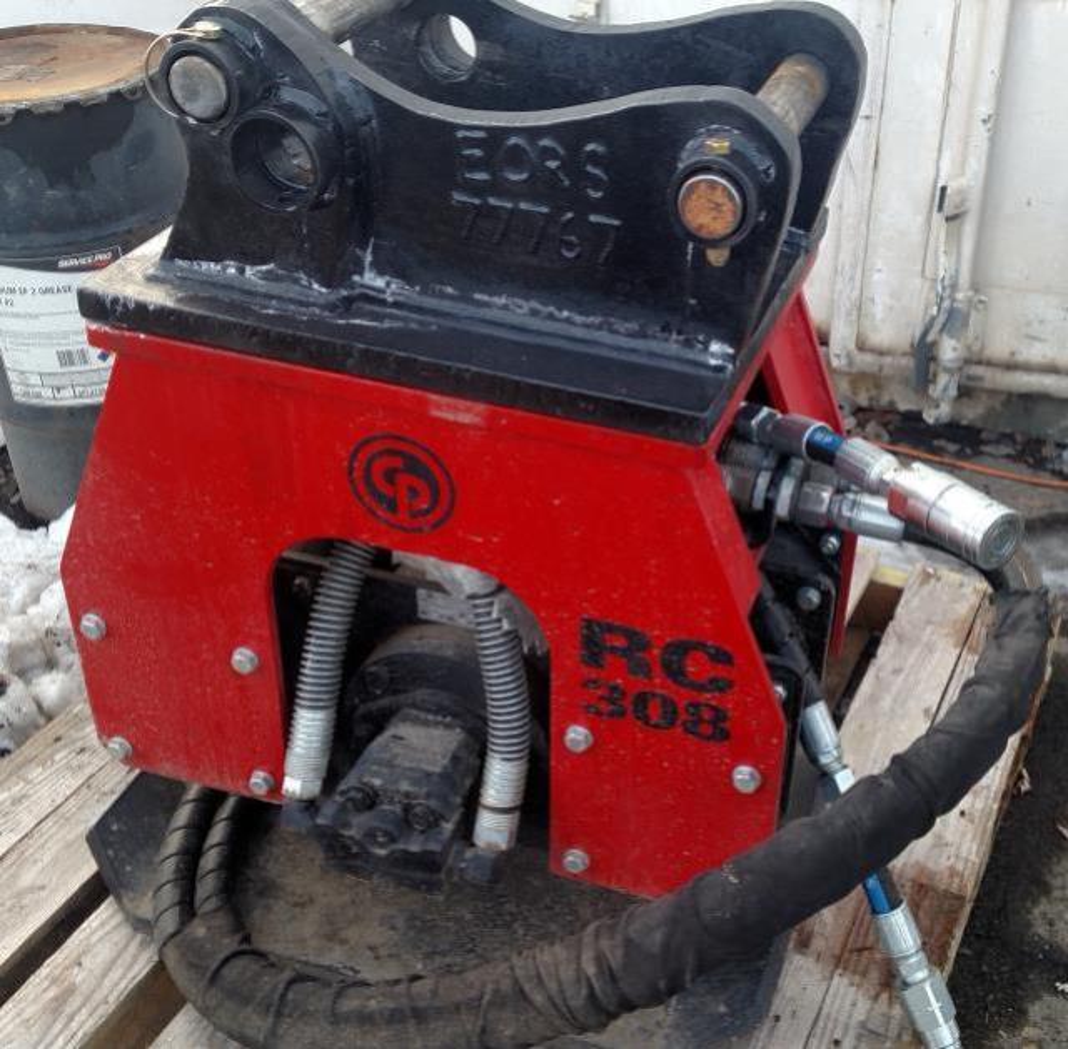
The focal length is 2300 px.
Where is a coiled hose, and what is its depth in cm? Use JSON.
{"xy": [501, 726], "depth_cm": 200.8}
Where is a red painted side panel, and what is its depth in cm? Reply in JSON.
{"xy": [509, 519], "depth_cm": 186.6}
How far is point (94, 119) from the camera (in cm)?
278.7
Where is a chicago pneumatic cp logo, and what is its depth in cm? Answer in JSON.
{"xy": [401, 482], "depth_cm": 187.9}
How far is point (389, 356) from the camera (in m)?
1.834
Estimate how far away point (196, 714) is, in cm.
209.5
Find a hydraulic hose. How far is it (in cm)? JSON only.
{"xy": [322, 669], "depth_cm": 205.4}
